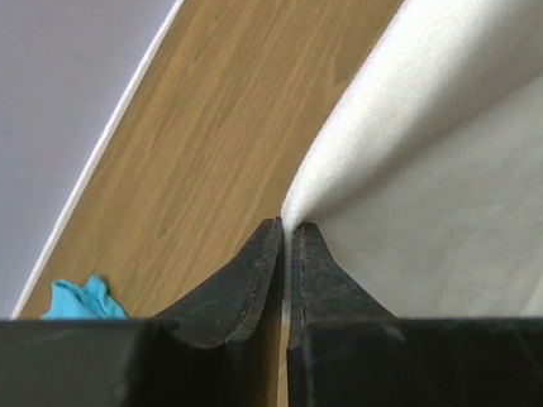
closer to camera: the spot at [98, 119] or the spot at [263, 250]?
the spot at [263, 250]

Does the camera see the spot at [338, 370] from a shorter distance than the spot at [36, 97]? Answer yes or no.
yes

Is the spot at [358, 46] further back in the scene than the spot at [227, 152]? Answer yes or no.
no

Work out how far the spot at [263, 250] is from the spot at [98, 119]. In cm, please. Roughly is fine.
~49 cm

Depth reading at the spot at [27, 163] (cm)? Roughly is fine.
~53 cm

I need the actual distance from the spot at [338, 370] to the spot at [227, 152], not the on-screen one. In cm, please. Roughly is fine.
~42 cm

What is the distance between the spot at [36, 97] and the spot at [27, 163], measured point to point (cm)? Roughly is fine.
~7 cm

